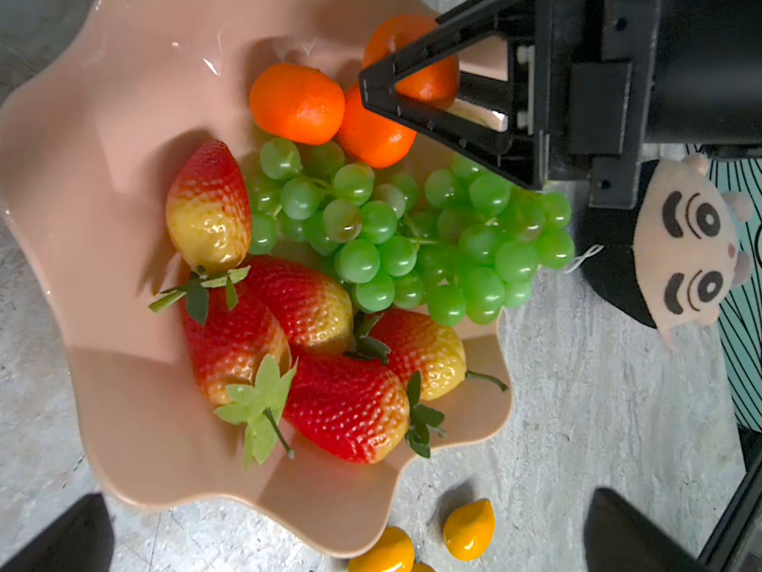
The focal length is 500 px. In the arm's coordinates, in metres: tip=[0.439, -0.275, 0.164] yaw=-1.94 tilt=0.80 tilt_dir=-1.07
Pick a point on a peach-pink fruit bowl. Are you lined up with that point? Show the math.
Peach-pink fruit bowl: at (144, 81)
Going straight down, the gripper lands at: (186, 399)
Error right in the image ≈ -0.019 m
Error up in the image ≈ 0.115 m
Image right, in the arm's axes = (cos(yaw), sin(yaw)) = (cos(-1.94), sin(-1.94)) = (-0.361, -0.933)
Image up, in the arm's axes = (-sin(yaw), cos(yaw)) = (0.933, -0.361)
Move = error right × image right + error up × image up = -0.019 × (-0.361, -0.933) + 0.115 × (0.933, -0.361) = (0.114, -0.024) m
Target = tip + move = (0.439, -0.275) + (0.114, -0.024) = (0.553, -0.299) m
Length of the move = √(0.114² + (-0.024)²) = 0.116 m
Lined up (within 0.02 m)? 0.116 ≥ 0.02, so no
